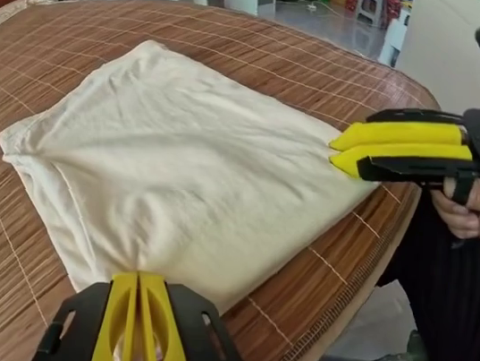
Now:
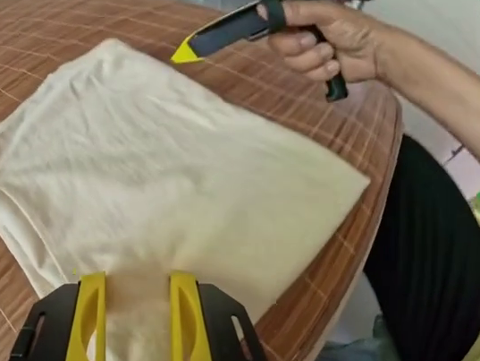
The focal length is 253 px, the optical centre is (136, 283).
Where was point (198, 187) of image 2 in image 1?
[215, 163]
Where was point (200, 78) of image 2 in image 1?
[234, 76]
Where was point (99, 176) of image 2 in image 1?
[125, 154]
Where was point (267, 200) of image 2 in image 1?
[282, 175]
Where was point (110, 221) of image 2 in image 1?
[128, 191]
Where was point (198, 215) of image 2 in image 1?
[211, 186]
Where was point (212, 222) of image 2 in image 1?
[223, 193]
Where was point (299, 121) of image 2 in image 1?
[327, 113]
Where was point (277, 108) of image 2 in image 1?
[306, 101]
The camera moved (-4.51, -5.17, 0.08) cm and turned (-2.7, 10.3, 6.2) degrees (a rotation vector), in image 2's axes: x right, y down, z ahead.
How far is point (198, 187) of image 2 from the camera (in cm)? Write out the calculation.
Match in image 1: (215, 163)
Lens distortion: too large to triangulate
Depth ≈ 28.0 cm
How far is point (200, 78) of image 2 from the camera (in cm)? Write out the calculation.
Match in image 1: (234, 76)
Lens distortion: too large to triangulate
Depth ≈ 38.1 cm
